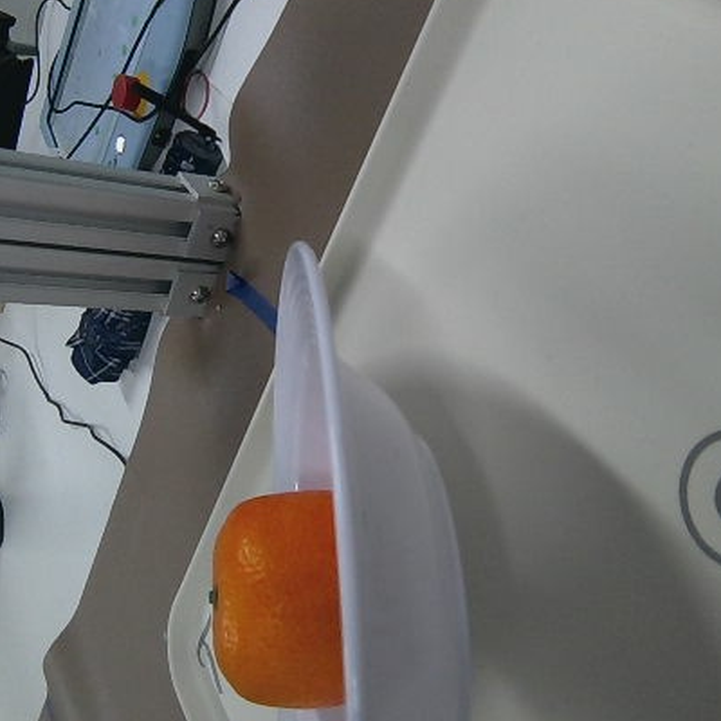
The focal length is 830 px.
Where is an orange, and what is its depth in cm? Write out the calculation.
Position in the image: (274, 595)
Opposite edges: (269, 497), (280, 705)
Size in the image = sqrt((280 - 269)**2 + (705 - 497)**2) = 208 px
Physical size ~ 5.2 cm
Depth = focal length * physical size / size in the image = 830 * 5.2 / 208 = 20.8 cm
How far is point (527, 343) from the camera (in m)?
0.26
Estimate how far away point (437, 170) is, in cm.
29.5
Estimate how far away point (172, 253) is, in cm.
39.8
